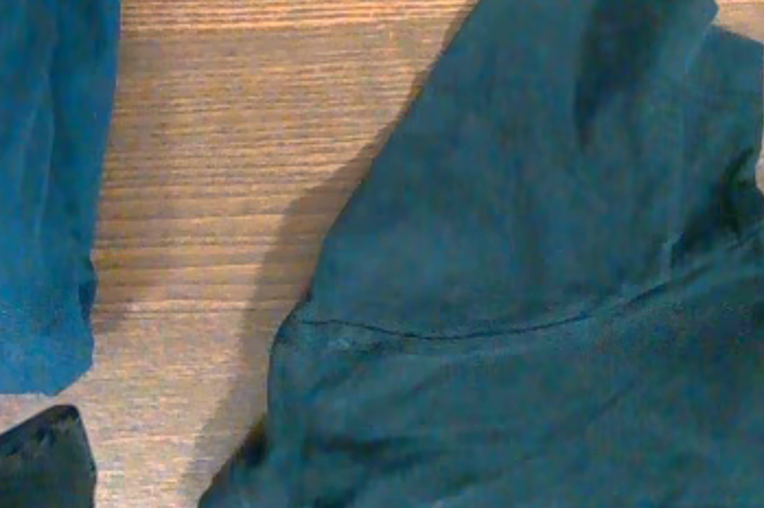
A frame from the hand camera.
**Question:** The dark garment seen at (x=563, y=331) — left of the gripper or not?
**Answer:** No

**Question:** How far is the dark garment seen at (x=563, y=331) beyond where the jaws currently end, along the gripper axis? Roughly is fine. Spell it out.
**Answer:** Fifteen centimetres

